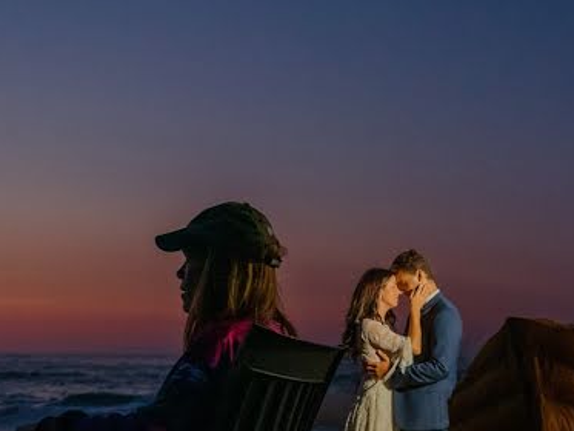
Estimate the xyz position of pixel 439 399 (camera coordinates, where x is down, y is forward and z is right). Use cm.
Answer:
(105, 566, 87)

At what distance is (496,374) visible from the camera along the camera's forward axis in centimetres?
209

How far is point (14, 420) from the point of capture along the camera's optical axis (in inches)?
774

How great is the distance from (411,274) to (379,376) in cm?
66

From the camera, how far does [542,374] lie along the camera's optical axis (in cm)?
202

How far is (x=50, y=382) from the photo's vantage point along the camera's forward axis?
3046 cm

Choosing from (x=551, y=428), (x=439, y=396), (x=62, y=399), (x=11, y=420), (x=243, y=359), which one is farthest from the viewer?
(x=62, y=399)

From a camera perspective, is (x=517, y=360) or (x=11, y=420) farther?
(x=11, y=420)

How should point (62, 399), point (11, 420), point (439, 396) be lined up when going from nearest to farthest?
point (439, 396), point (11, 420), point (62, 399)

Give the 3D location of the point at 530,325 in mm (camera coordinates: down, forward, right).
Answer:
(230, 2063, 507)

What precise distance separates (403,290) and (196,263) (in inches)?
122

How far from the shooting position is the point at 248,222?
123 inches

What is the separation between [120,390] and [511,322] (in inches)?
1086

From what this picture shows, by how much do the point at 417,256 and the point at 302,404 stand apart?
3.03 metres

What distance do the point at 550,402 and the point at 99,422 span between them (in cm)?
124

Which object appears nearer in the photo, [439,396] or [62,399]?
[439,396]

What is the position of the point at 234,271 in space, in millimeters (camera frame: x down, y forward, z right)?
(172, 3043, -156)

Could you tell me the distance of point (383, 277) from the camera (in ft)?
19.6

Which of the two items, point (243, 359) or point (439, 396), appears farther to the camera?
point (439, 396)

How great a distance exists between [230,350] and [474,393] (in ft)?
2.99

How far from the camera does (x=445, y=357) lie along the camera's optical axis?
5628 millimetres

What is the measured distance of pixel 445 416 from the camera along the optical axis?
5.68 meters

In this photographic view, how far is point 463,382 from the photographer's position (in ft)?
7.17
